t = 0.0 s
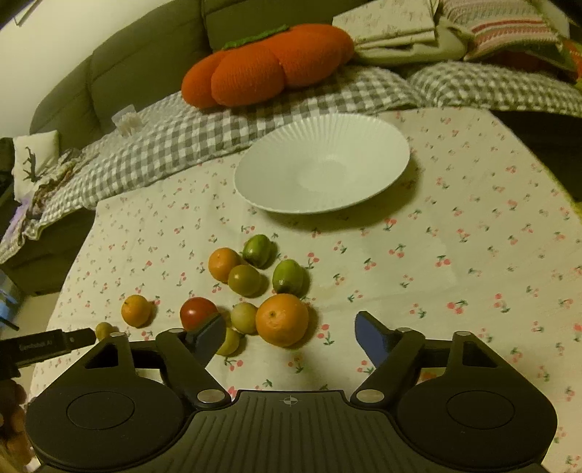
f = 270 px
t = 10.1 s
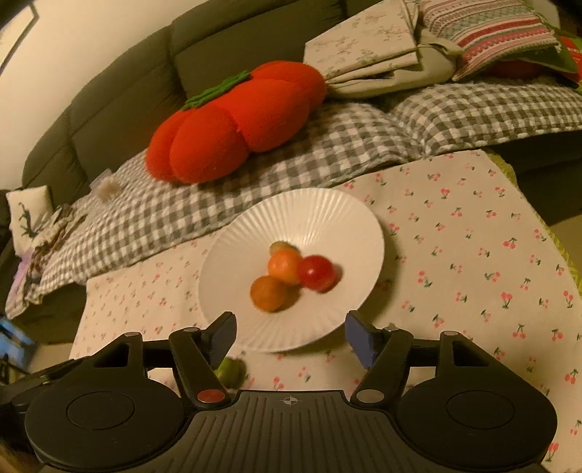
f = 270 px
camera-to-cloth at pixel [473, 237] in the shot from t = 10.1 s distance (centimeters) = 24.8
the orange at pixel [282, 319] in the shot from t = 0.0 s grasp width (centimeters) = 4.1
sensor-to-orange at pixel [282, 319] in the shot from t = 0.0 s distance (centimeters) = 19.4
